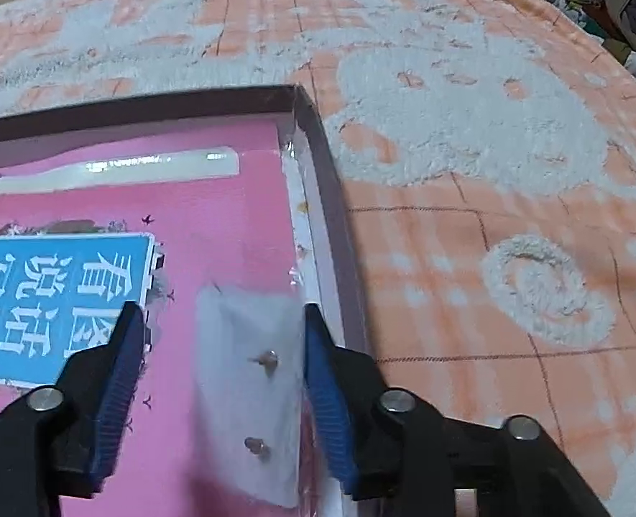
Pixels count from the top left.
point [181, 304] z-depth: 7 inches
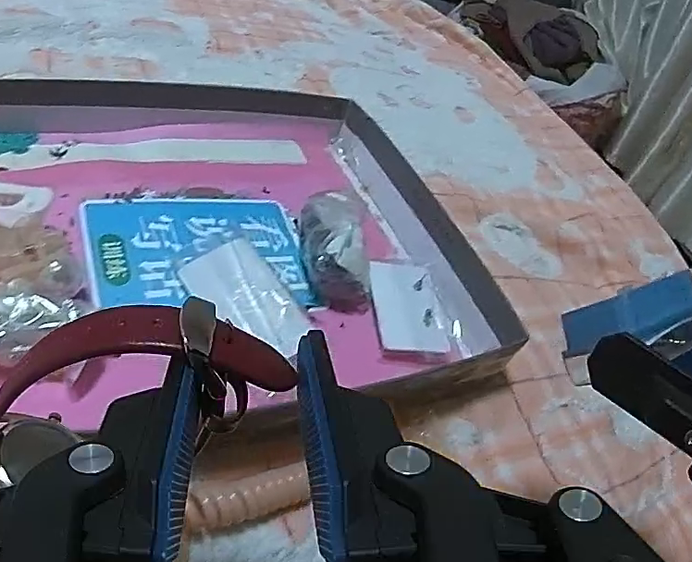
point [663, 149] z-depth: 57 inches
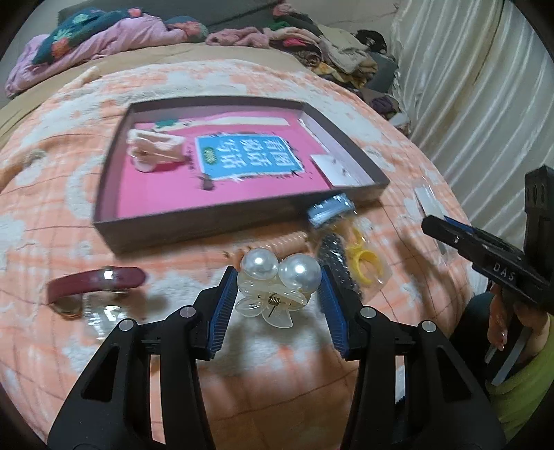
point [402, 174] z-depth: 14 inches
